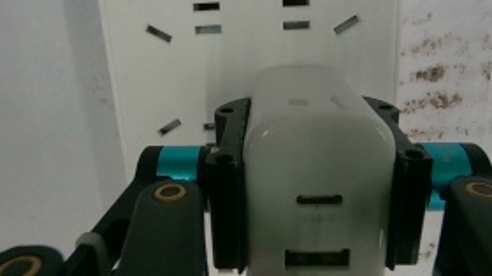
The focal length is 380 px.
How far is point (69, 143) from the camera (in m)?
0.150
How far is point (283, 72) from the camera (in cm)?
11.1
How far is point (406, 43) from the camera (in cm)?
13.9
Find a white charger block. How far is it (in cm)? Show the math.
Position in the image: (318, 152)
Edges: (246, 192), (389, 192)
Span in pixels = 389 - 246 = 143 px
True span ≈ 2.8 cm
Distance from the camera = focal length · true span / span in pixels = 380 · 2.8 / 143 = 7.4 cm
